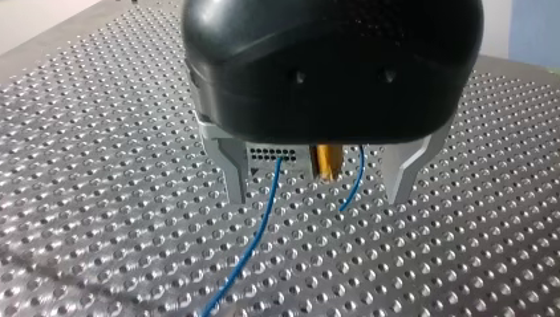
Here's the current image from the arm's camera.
Which is nearer to the camera, would you say: the spot at pixel (x=423, y=190) or the spot at pixel (x=373, y=252)?
Answer: The spot at pixel (x=373, y=252)
From where this photo was taken, how far away is the spot at pixel (x=398, y=261) in millimeters?
Answer: 317 mm
In this picture, how far from the camera is the spot at pixel (x=177, y=116) in millimeters?
Answer: 439 mm
Camera distance of the spot at pixel (x=118, y=228) in millimeters?
Answer: 316 mm
